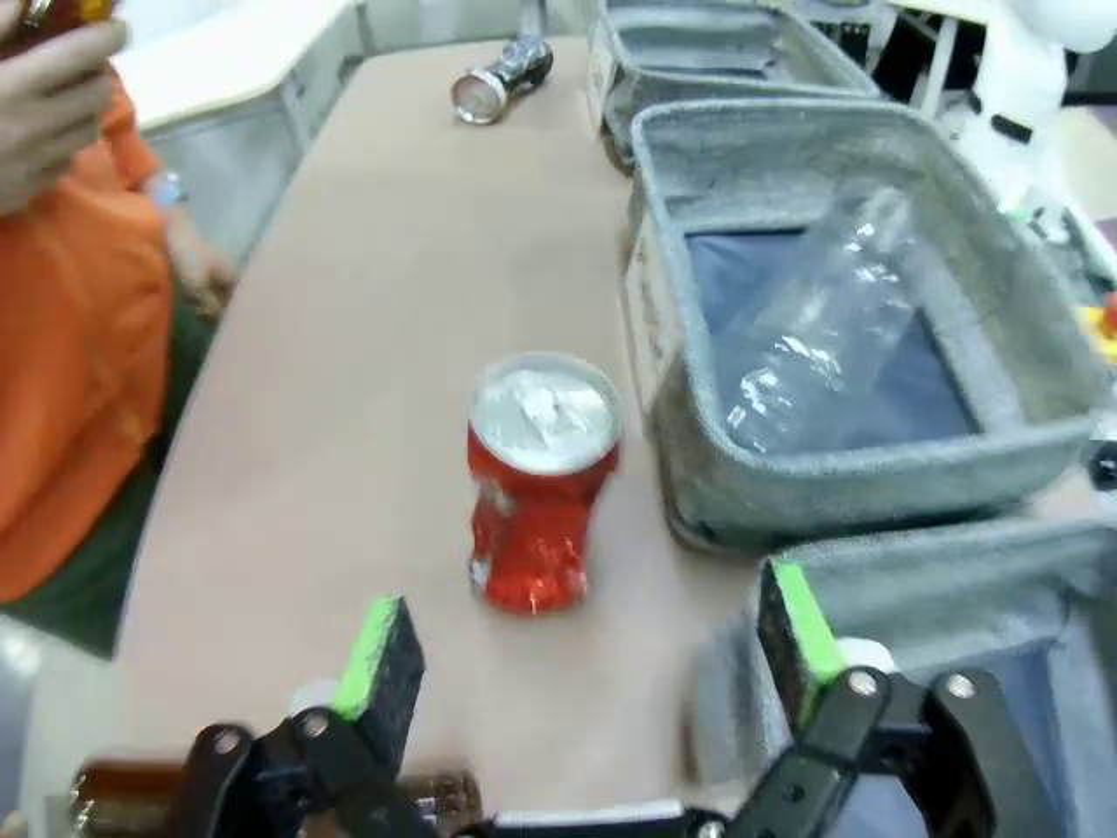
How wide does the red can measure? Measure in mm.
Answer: about 43 mm
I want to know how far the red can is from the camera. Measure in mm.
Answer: about 201 mm
